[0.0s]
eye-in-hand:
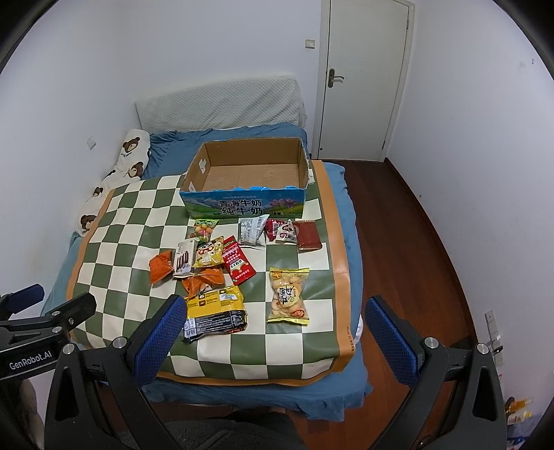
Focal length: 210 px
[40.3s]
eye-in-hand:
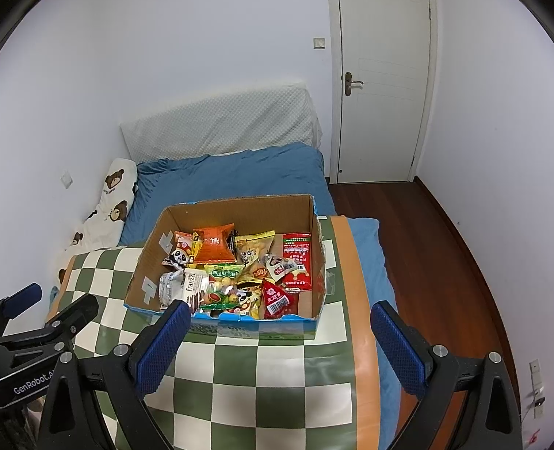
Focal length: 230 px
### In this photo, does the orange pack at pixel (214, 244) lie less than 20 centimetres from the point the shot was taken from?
no

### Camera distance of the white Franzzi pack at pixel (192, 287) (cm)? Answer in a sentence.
I'd estimate 39.4 centimetres.

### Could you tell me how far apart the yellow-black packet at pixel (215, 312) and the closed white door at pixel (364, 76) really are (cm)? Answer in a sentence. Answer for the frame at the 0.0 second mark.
That's roughly 211.2 centimetres.

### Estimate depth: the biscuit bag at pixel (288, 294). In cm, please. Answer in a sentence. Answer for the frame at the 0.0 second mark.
It's roughly 43.8 centimetres from the lens.

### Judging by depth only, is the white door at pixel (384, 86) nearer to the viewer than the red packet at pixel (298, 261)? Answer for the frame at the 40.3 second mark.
no

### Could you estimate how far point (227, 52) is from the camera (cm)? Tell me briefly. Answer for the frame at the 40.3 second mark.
118.1 centimetres, roughly.

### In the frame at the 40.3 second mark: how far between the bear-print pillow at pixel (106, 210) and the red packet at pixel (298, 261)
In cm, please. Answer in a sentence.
I get 132.6 centimetres.

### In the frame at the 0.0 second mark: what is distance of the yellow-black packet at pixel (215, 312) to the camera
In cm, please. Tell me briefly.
Estimated at 43.6 centimetres.

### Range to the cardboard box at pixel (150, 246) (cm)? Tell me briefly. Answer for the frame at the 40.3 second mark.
Roughly 41.6 centimetres.

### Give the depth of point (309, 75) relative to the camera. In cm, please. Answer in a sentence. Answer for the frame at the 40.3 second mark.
The depth is 132.5 centimetres.

